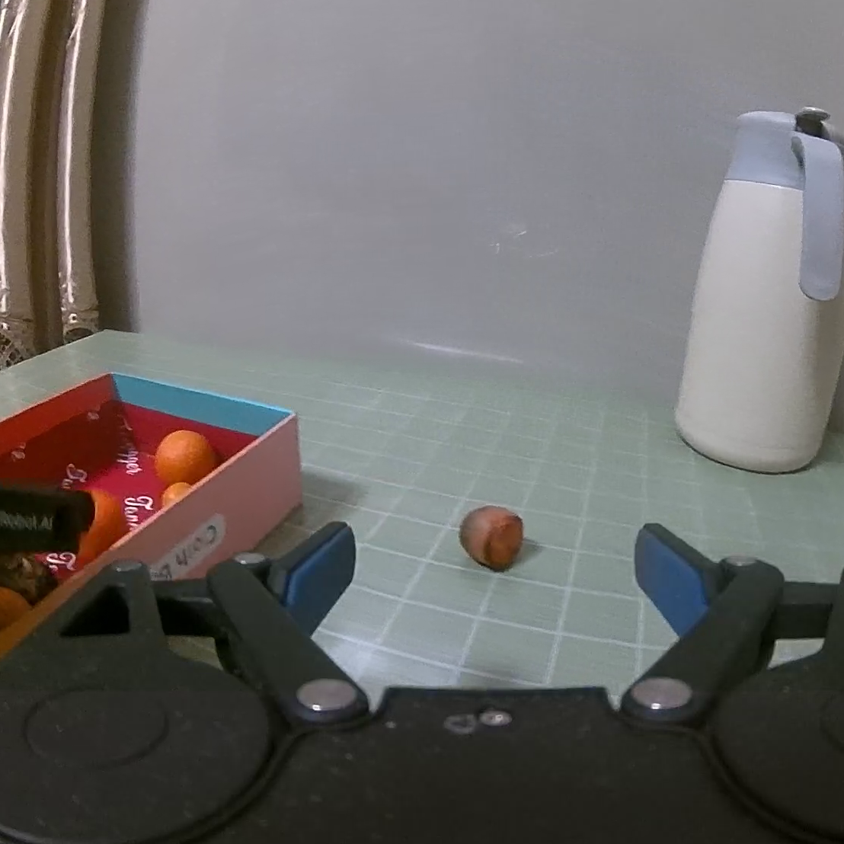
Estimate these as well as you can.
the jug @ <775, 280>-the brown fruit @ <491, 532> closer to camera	brown fruit
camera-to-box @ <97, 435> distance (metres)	0.320
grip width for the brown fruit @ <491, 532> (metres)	0.032
